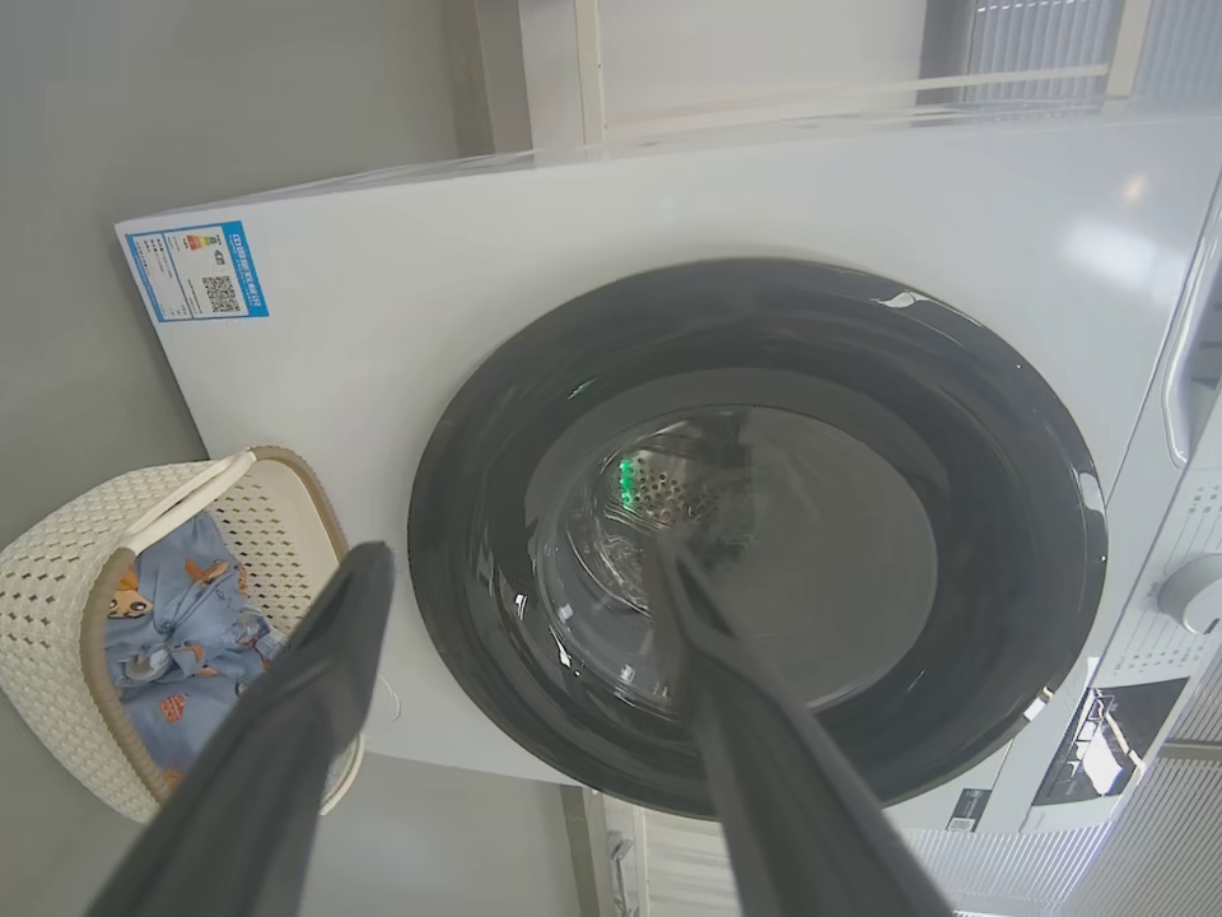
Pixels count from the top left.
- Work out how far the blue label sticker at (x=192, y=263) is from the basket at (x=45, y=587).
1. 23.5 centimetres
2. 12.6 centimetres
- 1.
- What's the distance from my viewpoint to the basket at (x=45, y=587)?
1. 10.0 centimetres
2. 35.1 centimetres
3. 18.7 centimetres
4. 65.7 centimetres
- 2.
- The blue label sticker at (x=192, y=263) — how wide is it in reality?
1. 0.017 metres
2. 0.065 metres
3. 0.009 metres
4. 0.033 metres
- 2.
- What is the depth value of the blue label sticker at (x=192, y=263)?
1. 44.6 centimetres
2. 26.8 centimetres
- 1.
